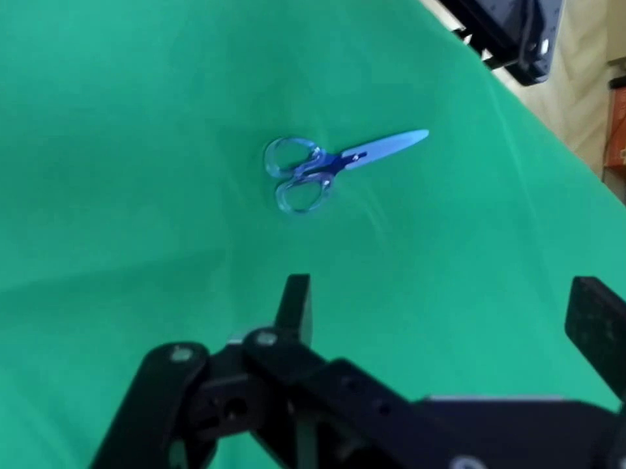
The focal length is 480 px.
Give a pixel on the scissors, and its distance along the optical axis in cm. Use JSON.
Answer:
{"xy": [387, 149], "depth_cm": 43.6}

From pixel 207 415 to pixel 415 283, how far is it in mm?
359

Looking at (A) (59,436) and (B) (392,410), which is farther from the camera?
(A) (59,436)

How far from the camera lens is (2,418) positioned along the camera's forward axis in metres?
0.28

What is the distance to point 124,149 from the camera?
315 mm

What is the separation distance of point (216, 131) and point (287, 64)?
8.5 cm

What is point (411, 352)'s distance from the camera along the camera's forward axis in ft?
1.46

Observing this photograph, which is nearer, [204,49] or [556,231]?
[204,49]

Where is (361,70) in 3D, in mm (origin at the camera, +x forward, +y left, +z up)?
(424, -44, 146)

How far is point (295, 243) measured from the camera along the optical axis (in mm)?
380

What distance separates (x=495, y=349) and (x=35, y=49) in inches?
19.26

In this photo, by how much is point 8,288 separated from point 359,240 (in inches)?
9.84

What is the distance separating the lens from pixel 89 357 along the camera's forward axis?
299mm

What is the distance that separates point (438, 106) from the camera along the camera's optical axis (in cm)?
47.9

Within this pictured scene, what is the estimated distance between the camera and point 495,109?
1.748ft

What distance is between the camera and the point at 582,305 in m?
0.14

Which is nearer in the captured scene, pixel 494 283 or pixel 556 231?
pixel 494 283

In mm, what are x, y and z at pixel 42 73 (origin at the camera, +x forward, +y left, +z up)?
(294, 156, 94)
